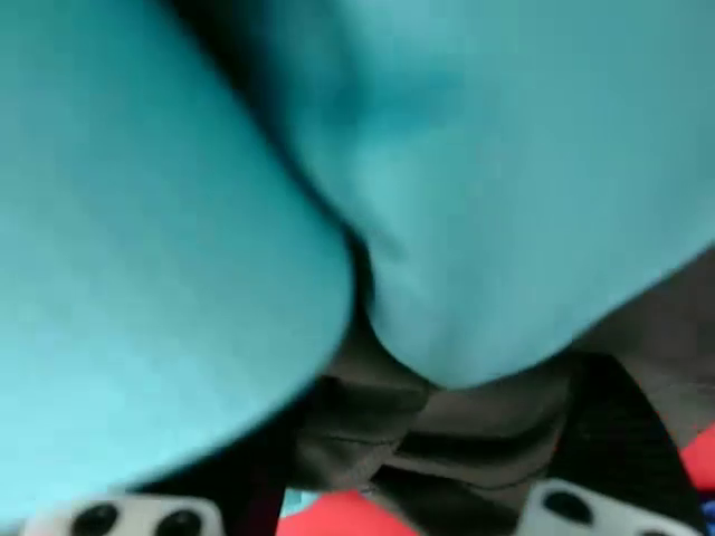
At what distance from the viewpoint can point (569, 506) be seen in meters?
0.076

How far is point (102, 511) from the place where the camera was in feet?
0.240
